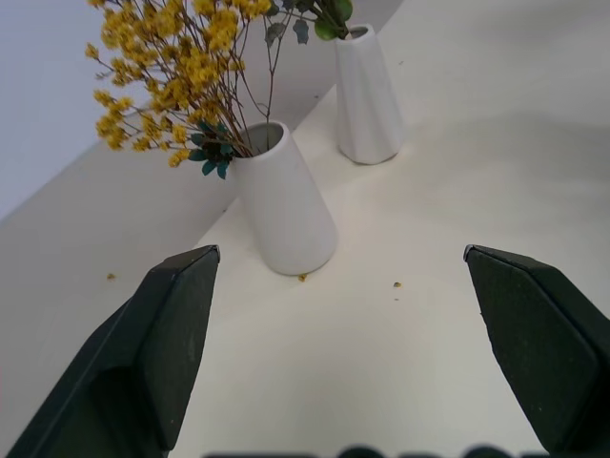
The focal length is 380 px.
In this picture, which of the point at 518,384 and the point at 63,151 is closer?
the point at 518,384

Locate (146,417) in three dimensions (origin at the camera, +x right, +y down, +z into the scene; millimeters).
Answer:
(-27, 32, 63)

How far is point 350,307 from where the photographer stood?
1.109ft

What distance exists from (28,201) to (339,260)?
56.8cm

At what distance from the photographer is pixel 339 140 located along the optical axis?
0.471 m

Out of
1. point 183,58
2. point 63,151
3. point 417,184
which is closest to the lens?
point 183,58

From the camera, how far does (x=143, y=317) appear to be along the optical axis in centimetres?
6.6

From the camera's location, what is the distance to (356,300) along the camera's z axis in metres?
0.341

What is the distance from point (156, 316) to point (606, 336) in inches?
2.99

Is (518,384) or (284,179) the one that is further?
(284,179)

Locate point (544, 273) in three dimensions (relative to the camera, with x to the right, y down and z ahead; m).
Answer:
(0.049, 0.009, 0.076)

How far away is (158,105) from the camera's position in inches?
8.84

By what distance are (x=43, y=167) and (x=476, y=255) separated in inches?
28.98

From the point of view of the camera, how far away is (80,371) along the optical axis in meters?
0.059

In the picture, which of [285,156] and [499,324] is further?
[285,156]

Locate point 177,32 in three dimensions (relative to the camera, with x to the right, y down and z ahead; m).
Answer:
(-0.074, -0.115, 0.217)

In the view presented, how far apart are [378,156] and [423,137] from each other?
2.58 inches

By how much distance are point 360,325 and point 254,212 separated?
0.134 m

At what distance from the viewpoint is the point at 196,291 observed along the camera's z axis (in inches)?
3.28

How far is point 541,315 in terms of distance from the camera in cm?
7.1

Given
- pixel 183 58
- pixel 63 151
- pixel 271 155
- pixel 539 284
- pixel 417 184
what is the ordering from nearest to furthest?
pixel 539 284, pixel 183 58, pixel 271 155, pixel 417 184, pixel 63 151

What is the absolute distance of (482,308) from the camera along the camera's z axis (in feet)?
0.319

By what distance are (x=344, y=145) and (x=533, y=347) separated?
16.15 inches
